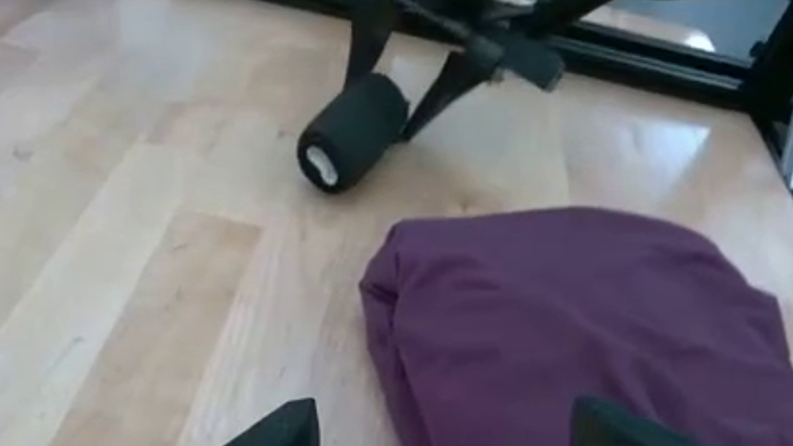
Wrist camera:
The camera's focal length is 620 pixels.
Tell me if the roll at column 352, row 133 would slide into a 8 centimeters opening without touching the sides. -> yep
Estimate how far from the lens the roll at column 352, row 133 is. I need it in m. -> It's about 0.359 meters away.
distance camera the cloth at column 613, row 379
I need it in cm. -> Its depth is about 22.6 centimeters.
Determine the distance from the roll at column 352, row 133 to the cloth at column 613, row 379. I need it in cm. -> Estimated: 21.0 centimeters.
